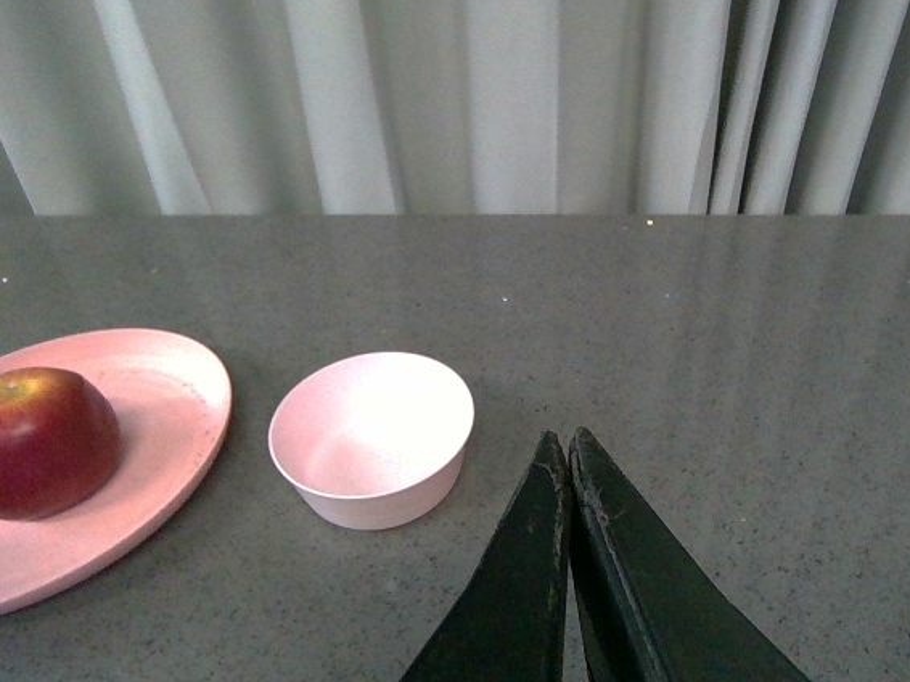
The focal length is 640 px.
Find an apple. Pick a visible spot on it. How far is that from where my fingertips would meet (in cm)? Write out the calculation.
Where the fingertips would meet: pixel (565, 447), depth ~ 10.0 cm
Apple: pixel (58, 423), depth ~ 35.6 cm
Ahead = object depth - fingertip depth = 35.6 - 10.0 = 25.6 cm
Right of the fingertips ~ -26.4 cm
Down from the fingertips ~ 4.5 cm
Straight-line distance = sqrt(ahead**2 + right**2 + down**2) = sqrt(25.6**2 + (-26.4)**2 + 4.5**2) = 37.0 cm
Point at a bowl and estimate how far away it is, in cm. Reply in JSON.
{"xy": [370, 433], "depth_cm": 42.4}
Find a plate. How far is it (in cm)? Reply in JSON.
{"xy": [166, 385], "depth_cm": 46.4}
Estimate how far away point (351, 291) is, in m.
0.583
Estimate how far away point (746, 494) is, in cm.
38.4
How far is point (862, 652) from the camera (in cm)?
30.3
